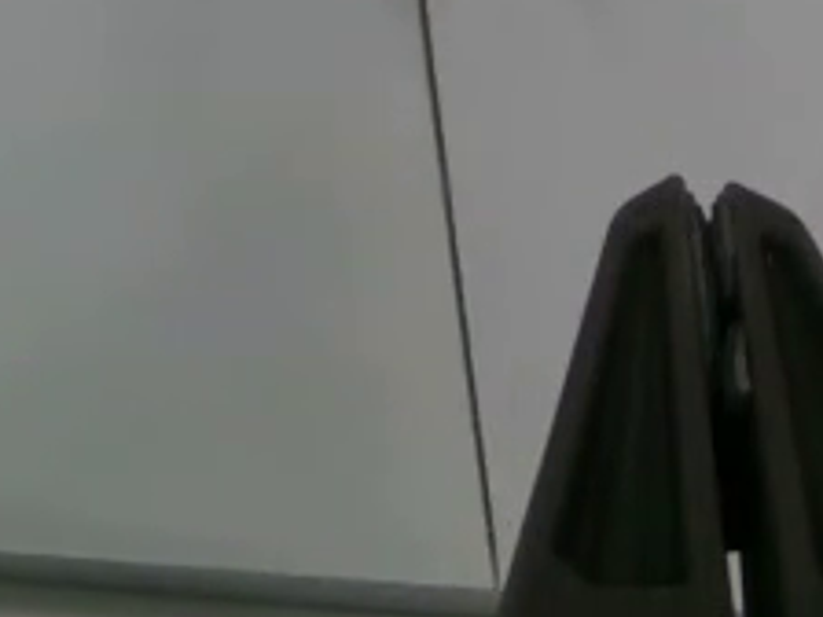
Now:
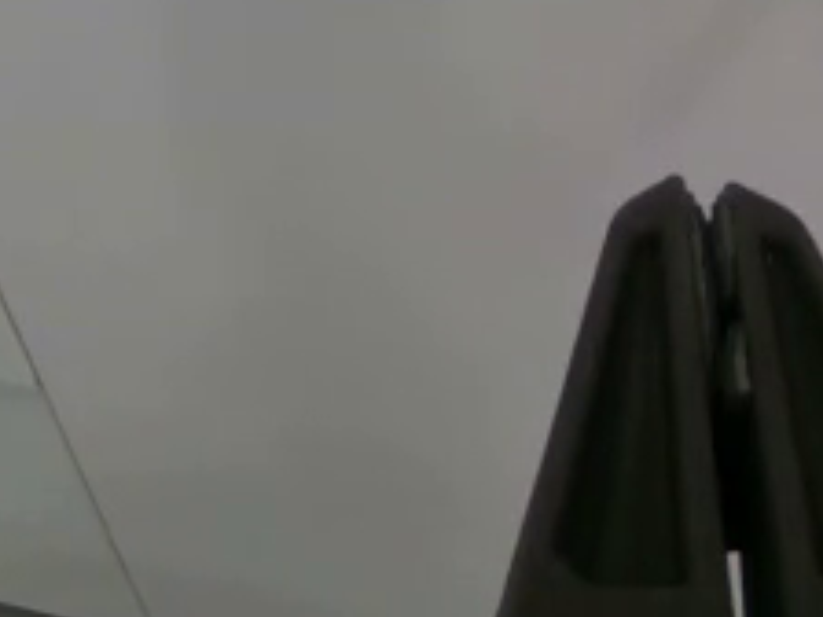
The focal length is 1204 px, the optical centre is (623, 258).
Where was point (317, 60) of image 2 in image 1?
out of view
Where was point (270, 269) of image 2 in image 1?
out of view
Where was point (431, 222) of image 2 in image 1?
[44, 85]
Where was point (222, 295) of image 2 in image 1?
out of view
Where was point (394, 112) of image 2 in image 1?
out of view
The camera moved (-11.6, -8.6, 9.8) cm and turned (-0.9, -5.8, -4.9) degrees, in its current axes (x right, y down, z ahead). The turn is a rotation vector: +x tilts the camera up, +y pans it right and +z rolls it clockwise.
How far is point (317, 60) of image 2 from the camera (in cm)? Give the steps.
In image 1: out of view, so can't triangulate
Depth by eye ≈ 39.1 cm
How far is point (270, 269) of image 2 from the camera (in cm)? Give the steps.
In image 1: out of view, so can't triangulate
Depth by eye ≈ 46.0 cm
